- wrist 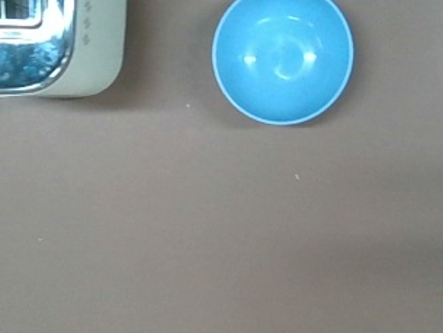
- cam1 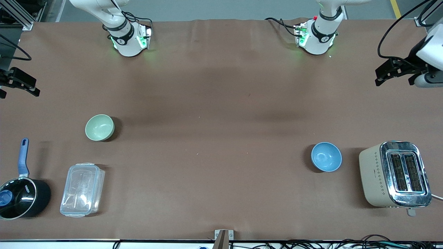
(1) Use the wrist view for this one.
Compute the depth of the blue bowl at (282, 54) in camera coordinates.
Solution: 58.4 cm
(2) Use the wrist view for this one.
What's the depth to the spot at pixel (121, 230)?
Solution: 63.8 cm
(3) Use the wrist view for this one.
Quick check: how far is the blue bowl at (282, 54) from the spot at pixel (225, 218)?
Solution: 18.8 cm
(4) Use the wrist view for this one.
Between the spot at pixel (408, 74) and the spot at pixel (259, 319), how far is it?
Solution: 31.5 cm
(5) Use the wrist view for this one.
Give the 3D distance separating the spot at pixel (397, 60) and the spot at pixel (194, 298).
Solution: 34.4 cm
